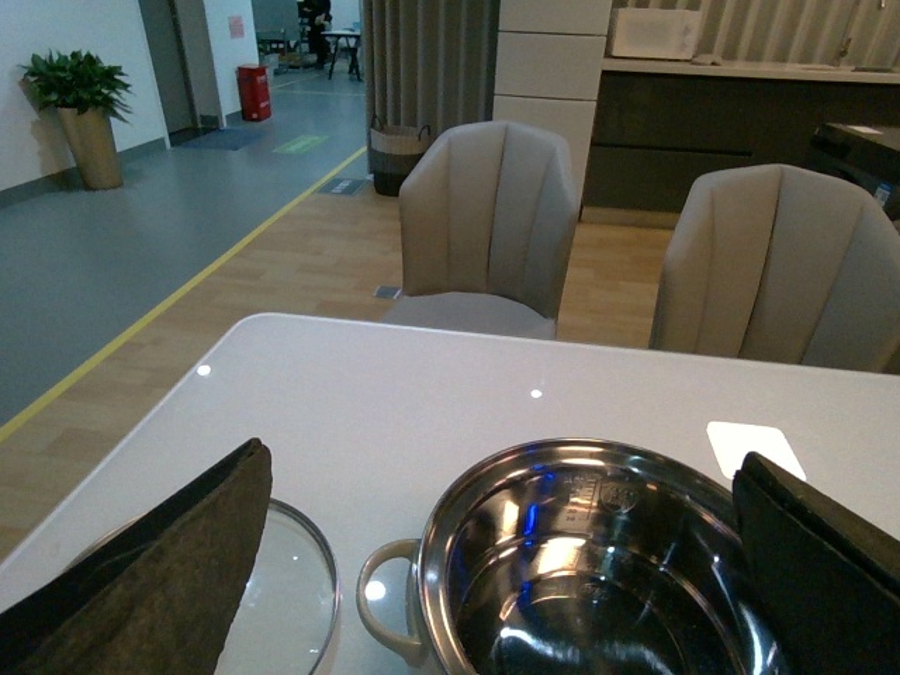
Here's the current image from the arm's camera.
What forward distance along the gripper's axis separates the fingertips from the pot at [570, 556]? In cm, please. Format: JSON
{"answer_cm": 21.2}
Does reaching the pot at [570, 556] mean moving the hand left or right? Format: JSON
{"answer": "right"}
